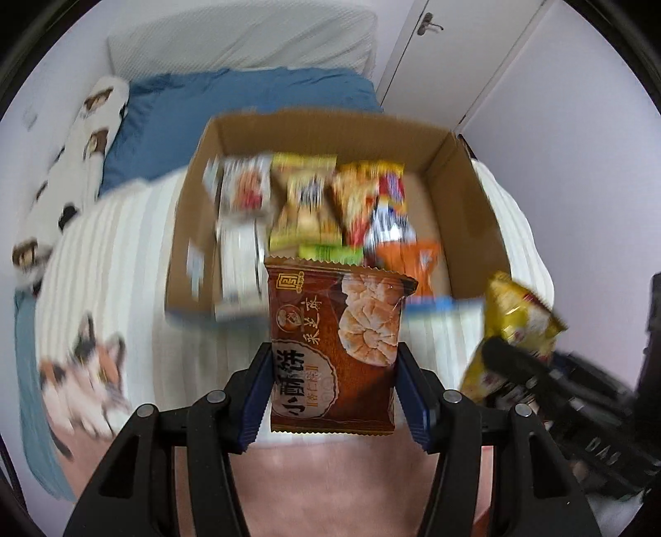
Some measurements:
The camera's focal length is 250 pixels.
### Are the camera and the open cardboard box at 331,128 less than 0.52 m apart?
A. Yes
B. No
A

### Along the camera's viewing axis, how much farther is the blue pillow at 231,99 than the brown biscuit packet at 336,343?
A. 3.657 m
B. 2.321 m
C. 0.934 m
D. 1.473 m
C

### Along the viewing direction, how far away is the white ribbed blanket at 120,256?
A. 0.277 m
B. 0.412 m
A

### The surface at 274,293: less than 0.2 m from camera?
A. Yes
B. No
A

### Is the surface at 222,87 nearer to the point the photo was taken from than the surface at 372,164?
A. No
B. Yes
A

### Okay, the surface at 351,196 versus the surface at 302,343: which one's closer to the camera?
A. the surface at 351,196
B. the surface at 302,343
B

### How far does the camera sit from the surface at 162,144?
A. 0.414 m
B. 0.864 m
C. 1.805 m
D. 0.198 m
B

